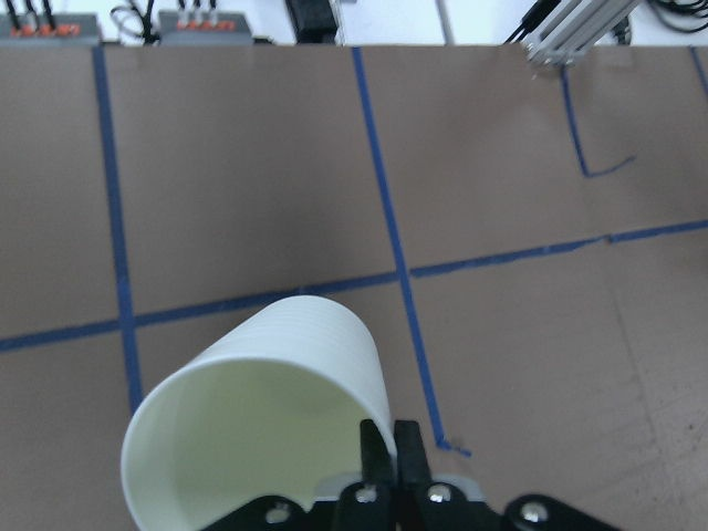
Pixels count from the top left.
Prompt: How far away from the viewer does the point at (460, 331) sit (mm)?
Response: Around 484 mm

Prompt: Tell me the distance between the camera and the point at (208, 195). Measure in mm.
Response: Around 444 mm

Prompt: Tell me the distance from the viewpoint to the point at (522, 358). Measure in mm.
Response: Around 497 mm

Prompt: Quick sanity check: the point at (687, 225) more than 950 mm out from the camera? Return a boolean.
Response: False

Prompt: is the camera less than 850 mm away from the point at (34, 228)
Return a boolean.
Response: True

